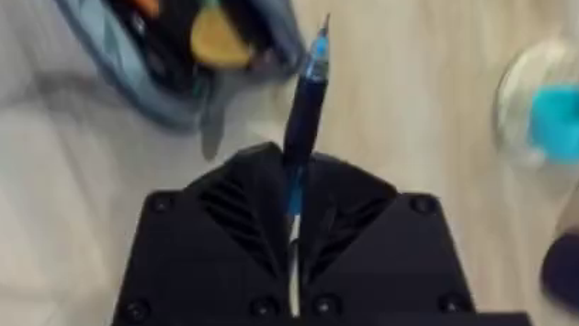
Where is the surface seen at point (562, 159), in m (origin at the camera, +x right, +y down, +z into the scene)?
(0.195, -0.003, 0.370)

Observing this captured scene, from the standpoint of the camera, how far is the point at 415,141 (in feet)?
1.338

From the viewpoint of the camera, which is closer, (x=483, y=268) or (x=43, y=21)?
(x=43, y=21)

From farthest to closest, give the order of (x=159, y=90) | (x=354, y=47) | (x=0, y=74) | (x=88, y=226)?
(x=354, y=47)
(x=88, y=226)
(x=0, y=74)
(x=159, y=90)

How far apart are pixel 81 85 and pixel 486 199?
0.334 m

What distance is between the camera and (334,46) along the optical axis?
1.195 feet

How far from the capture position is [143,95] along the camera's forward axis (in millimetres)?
253

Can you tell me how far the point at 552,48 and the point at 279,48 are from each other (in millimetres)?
264

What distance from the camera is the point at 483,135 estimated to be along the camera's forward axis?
0.431 meters

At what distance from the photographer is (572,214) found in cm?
49.1

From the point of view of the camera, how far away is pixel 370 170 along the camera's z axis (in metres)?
0.399

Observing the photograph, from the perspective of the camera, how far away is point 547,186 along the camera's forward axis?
47.1 centimetres

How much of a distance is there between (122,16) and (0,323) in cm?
20.5

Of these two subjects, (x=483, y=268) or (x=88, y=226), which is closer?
(x=88, y=226)

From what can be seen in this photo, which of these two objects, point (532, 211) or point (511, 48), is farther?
point (532, 211)

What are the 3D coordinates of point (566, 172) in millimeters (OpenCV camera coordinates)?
(255, 8, 476)

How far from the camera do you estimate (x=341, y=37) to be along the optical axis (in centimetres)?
36.5

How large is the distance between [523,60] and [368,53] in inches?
5.49

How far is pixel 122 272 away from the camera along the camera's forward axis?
34.7 cm

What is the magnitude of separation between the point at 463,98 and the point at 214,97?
0.213m

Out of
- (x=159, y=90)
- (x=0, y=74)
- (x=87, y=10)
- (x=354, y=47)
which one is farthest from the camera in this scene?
(x=354, y=47)

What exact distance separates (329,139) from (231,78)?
98mm

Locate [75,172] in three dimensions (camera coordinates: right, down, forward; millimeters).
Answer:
(-133, 6, 323)
